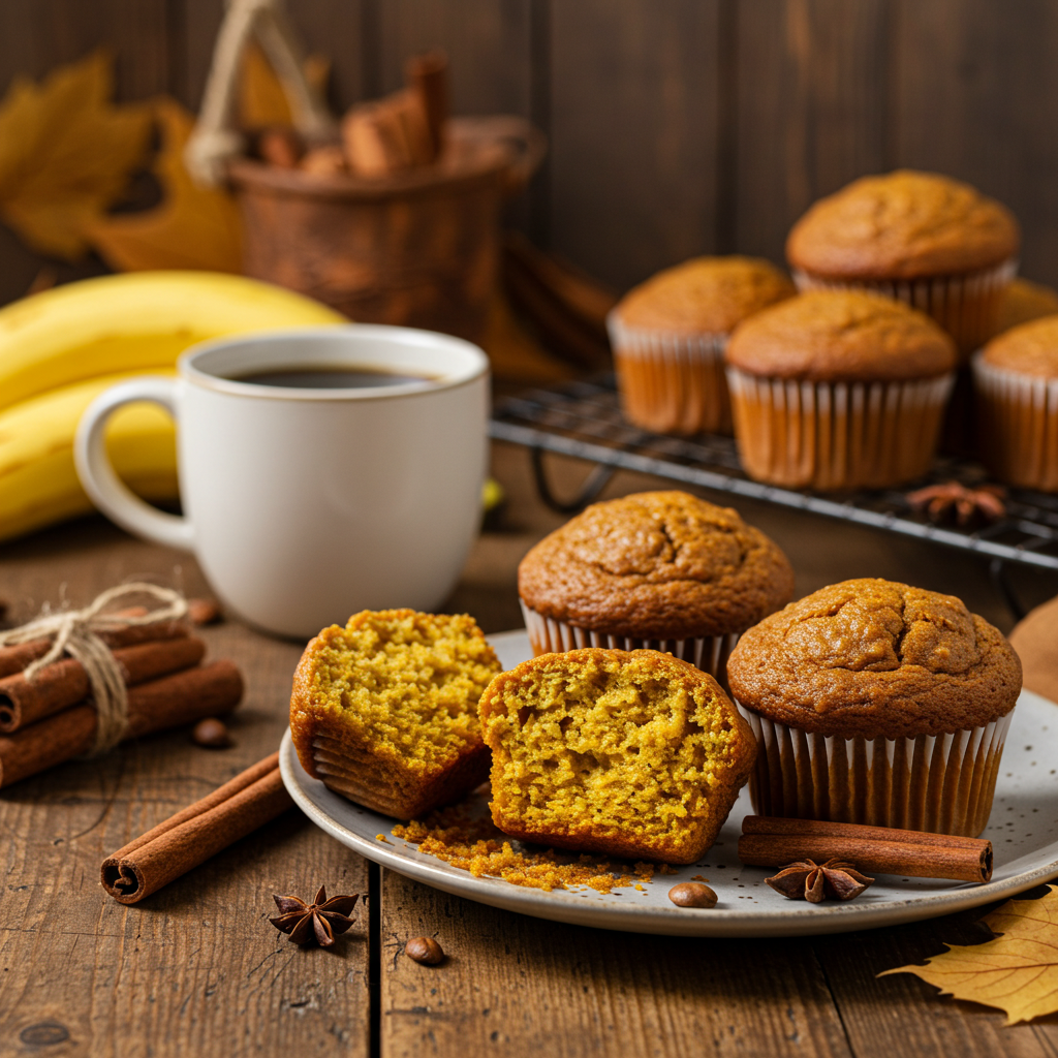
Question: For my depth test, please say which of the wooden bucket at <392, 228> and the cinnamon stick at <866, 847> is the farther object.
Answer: wooden bucket

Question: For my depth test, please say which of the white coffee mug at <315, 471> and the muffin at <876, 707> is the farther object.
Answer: white coffee mug

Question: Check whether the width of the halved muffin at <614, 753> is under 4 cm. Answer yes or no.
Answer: No.

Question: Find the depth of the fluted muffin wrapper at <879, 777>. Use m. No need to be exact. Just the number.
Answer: 0.51

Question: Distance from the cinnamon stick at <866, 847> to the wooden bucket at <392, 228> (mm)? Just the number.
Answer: 453

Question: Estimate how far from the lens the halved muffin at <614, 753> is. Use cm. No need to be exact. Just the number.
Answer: 50

